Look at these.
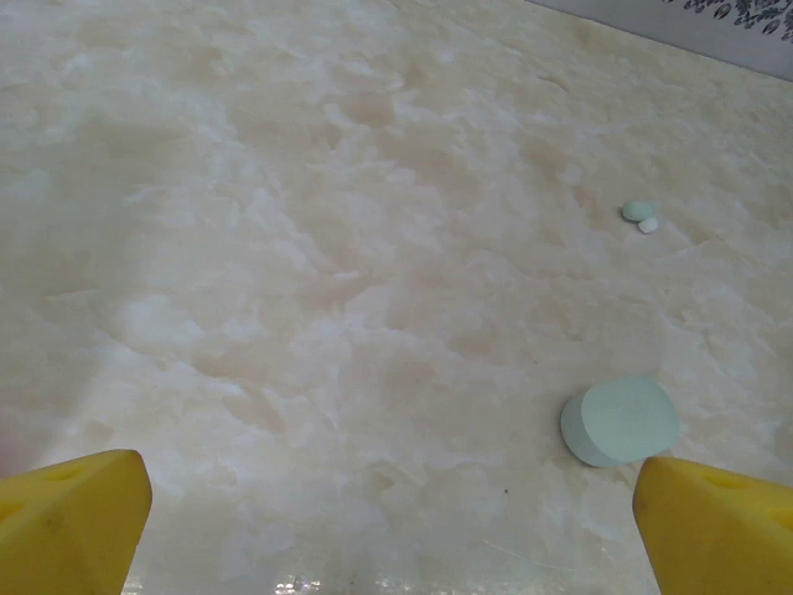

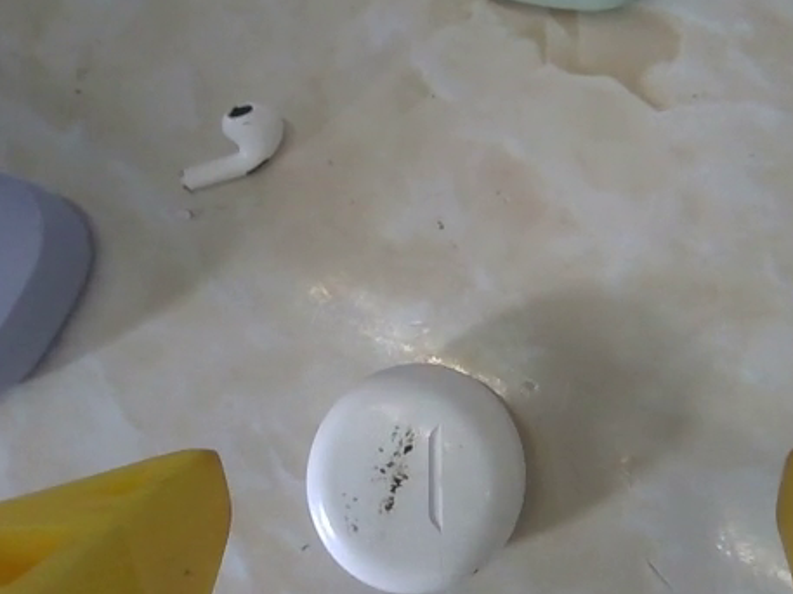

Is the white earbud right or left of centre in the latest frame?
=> left
